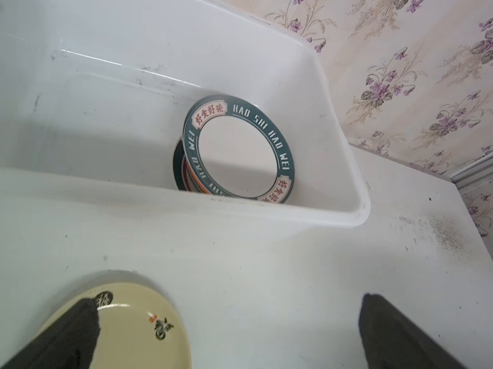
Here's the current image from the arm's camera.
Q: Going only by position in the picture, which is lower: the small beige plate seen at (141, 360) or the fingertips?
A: the small beige plate seen at (141, 360)
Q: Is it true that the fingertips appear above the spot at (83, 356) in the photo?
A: yes
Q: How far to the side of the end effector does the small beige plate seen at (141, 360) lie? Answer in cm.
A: left: 9.0 cm
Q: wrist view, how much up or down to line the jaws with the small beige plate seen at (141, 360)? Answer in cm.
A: down: 20.3 cm
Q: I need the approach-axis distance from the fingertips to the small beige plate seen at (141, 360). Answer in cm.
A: ~9.3 cm
